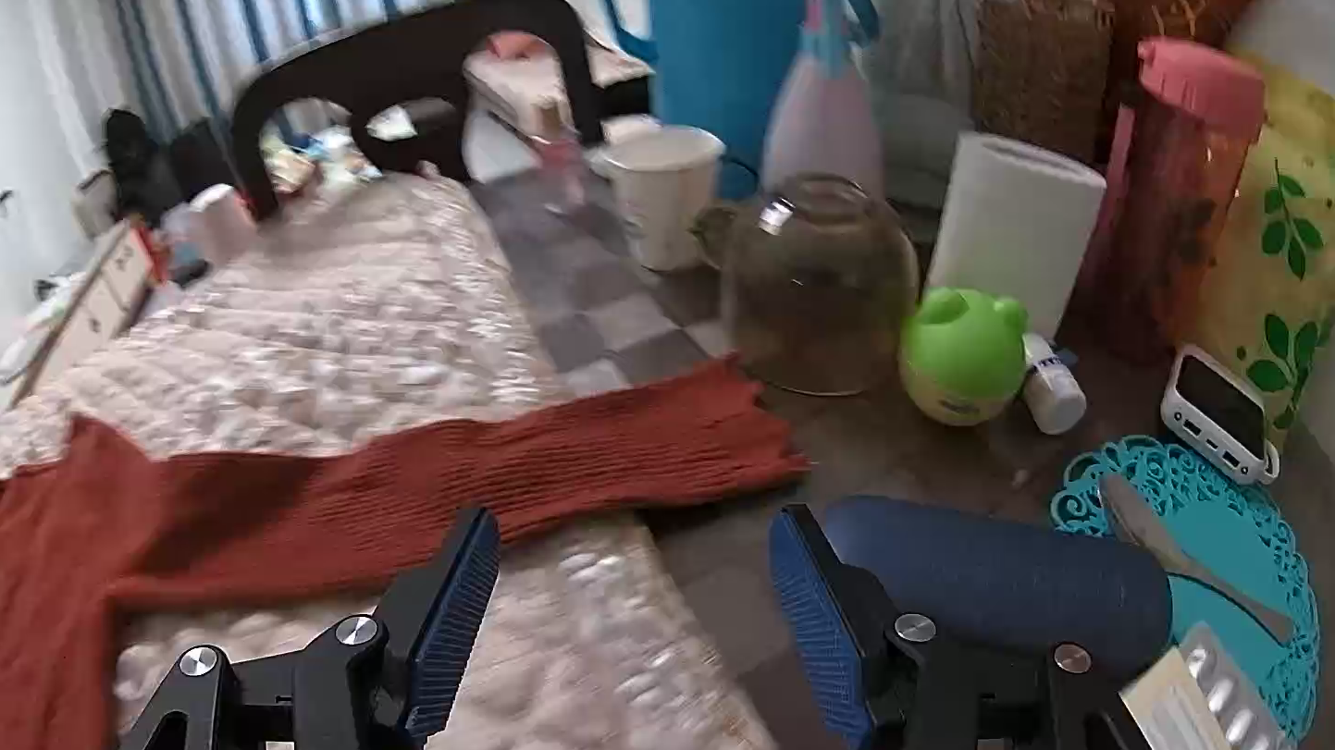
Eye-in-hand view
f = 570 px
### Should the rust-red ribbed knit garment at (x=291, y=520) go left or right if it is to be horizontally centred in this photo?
right

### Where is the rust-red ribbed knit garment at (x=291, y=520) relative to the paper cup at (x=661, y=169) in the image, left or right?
left

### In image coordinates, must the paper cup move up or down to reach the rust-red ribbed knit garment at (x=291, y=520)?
down

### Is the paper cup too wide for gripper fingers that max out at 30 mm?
yep

